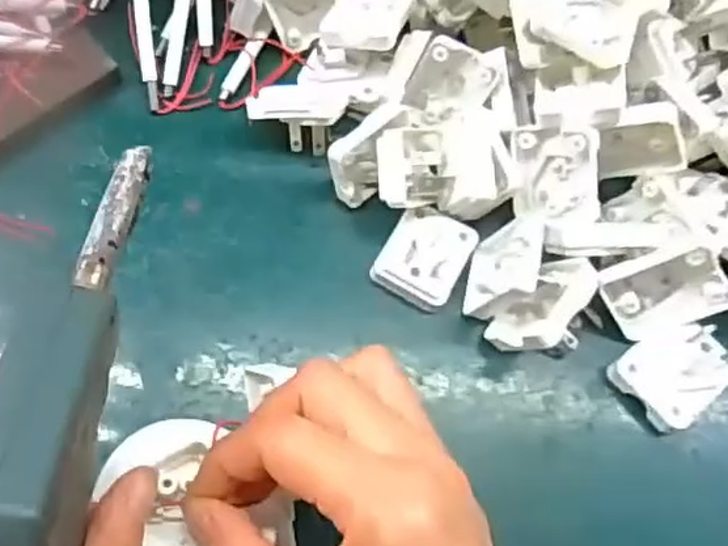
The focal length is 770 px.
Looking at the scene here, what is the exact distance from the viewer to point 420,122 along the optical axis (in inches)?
16.92

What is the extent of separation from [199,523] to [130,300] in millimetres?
143

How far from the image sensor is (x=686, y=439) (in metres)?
0.399

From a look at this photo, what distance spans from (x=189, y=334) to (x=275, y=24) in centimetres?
18.2

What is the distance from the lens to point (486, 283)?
0.402 metres

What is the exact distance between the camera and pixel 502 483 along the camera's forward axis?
0.369 metres

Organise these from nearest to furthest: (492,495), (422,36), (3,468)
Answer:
(3,468) → (492,495) → (422,36)

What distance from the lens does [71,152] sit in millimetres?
389

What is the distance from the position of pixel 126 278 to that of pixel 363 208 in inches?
4.92

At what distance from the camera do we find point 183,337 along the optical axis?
0.367 metres

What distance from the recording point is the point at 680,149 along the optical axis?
397 mm

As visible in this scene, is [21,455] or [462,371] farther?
[462,371]

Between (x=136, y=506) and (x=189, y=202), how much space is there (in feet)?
0.608

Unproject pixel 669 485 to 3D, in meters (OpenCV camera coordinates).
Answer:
(0.128, 0.092, 0.391)

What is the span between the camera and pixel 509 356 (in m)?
0.400

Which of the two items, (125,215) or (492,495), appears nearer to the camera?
(125,215)

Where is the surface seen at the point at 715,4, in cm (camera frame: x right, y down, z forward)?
(16.5, -13.3, 42.0)

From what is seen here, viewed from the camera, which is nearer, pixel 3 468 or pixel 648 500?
pixel 3 468

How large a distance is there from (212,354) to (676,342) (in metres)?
0.212

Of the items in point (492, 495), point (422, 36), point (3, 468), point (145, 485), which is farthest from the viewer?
point (422, 36)

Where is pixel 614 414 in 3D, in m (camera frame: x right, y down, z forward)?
(0.108, 0.063, 0.394)

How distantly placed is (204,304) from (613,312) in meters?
0.193

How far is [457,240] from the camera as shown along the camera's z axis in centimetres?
40.4
